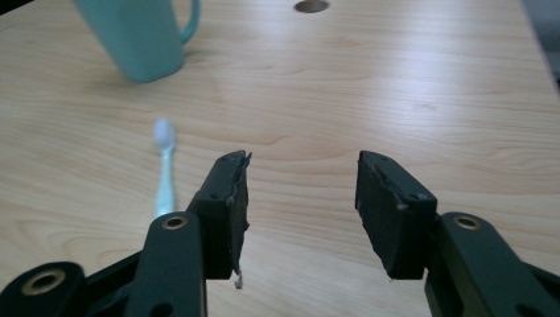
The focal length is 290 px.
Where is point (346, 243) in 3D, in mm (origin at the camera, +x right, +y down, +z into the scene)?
(39, 49, 166)

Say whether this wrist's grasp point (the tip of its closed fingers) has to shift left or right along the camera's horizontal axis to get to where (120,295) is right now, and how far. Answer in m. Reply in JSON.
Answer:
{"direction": "left", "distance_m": 0.042}

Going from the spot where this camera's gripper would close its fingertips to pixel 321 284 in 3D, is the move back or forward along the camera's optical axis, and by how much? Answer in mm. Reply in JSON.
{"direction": "forward", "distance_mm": 40}

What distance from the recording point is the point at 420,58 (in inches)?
11.28

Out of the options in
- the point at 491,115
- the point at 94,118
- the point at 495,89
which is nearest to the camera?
the point at 491,115

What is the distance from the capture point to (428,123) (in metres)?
0.224

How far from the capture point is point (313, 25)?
359mm

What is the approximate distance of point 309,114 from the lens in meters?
0.245

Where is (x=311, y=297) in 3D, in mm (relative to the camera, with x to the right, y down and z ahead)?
(16, 72, 148)

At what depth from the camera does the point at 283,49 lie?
0.325 metres

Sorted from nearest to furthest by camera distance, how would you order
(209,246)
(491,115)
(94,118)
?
1. (209,246)
2. (491,115)
3. (94,118)

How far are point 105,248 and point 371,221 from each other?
0.169m

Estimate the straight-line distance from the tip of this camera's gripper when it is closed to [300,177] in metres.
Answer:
0.089

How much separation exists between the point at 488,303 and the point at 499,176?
177mm

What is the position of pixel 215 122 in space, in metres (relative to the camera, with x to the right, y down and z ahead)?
(-0.055, -0.031, 0.250)

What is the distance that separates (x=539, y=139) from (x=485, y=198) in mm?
74

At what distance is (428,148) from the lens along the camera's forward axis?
20.7cm

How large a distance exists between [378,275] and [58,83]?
0.380 m

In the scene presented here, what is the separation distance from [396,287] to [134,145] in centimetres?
22.0

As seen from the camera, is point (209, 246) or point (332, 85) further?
point (332, 85)

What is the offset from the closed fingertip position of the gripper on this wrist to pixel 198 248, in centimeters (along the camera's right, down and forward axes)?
(-2.6, 1.3, -5.2)

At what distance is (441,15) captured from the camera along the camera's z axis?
0.346m

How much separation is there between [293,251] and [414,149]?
11.6cm

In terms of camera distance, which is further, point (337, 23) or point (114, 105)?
point (337, 23)

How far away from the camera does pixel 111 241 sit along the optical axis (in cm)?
18.2

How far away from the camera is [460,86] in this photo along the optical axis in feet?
0.823

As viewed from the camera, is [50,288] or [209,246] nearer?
[50,288]
